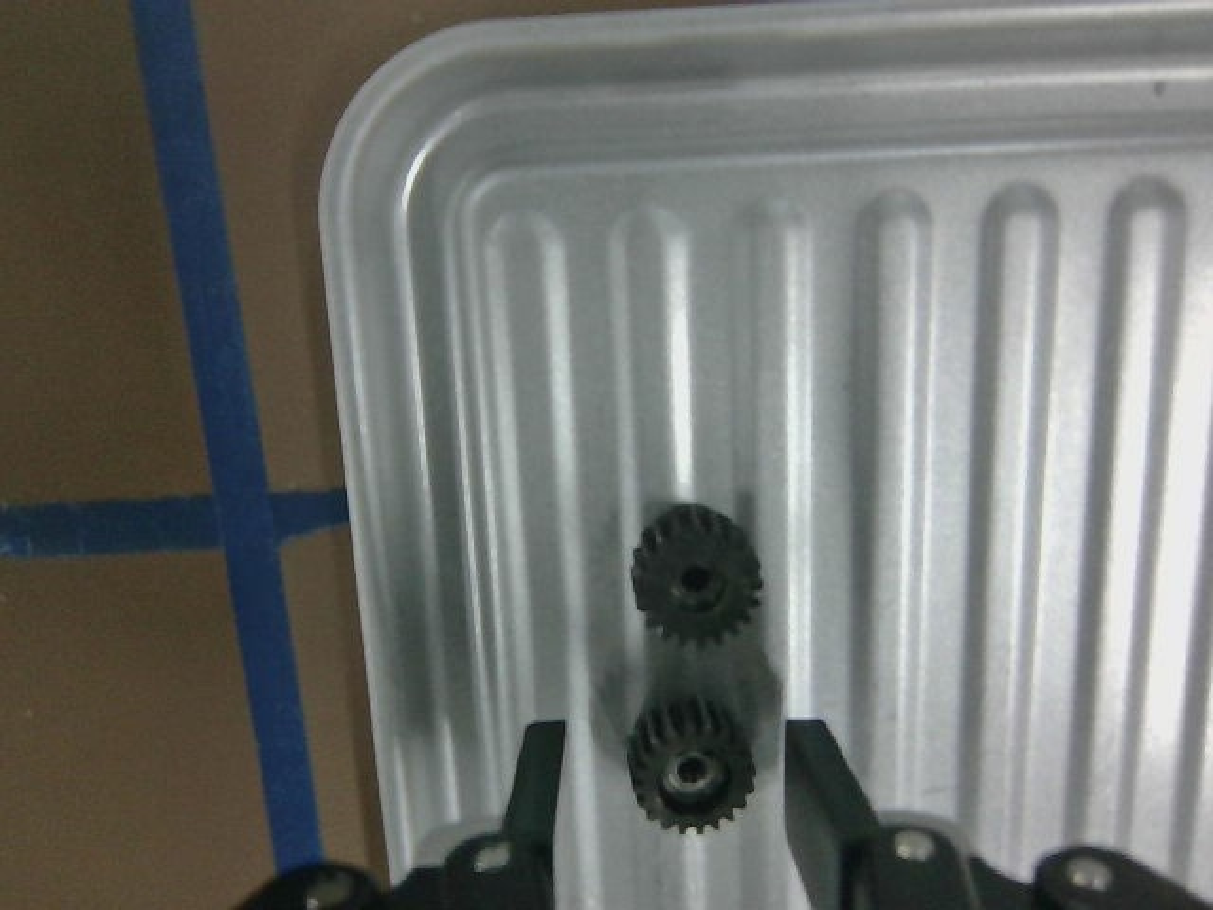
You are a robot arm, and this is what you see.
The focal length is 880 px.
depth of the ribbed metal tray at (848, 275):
5.7 inches
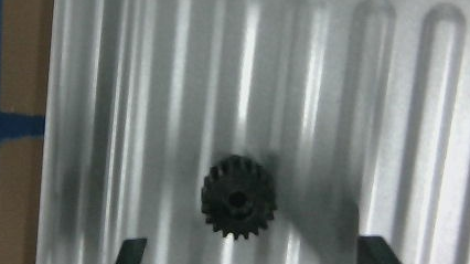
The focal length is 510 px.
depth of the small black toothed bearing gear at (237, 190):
5.7 inches
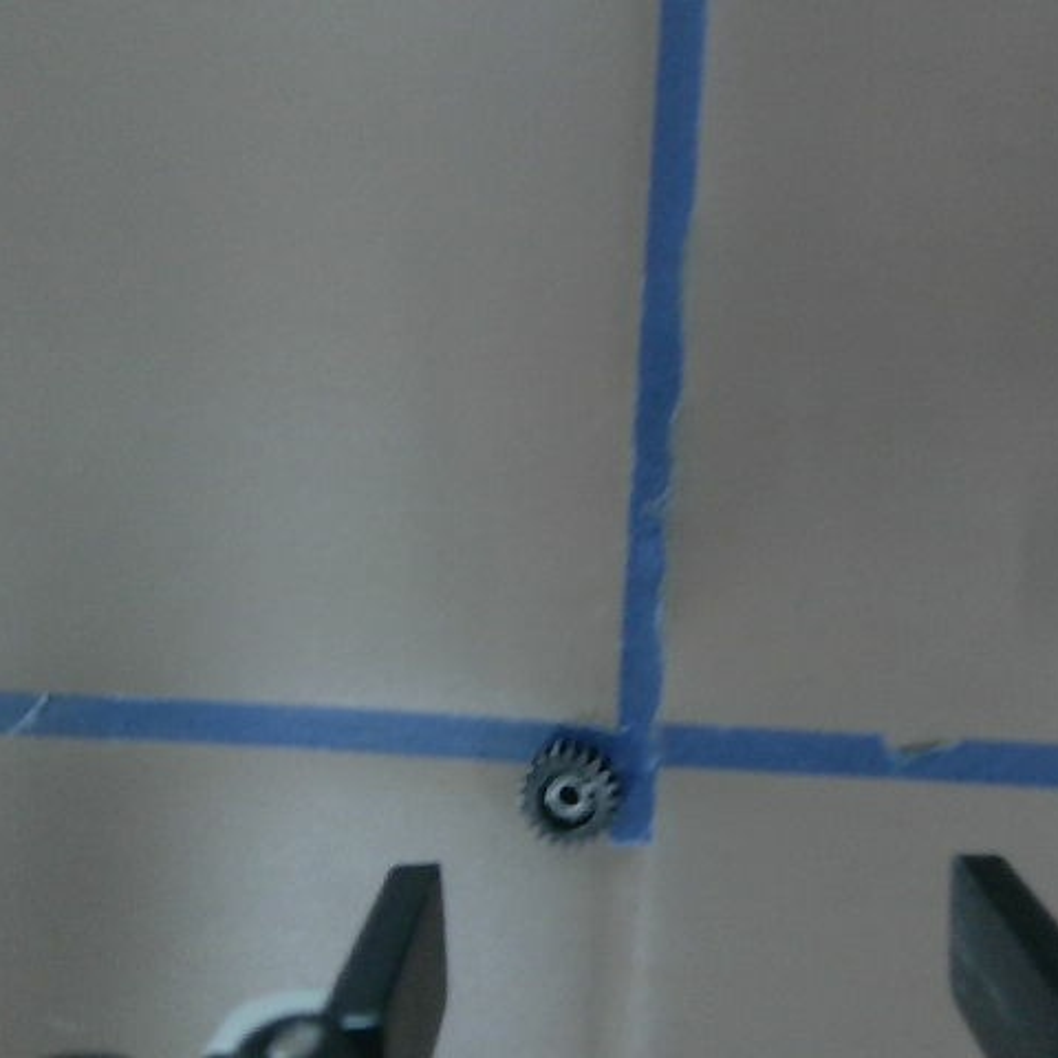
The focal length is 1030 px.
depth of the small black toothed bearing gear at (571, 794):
9.4 inches
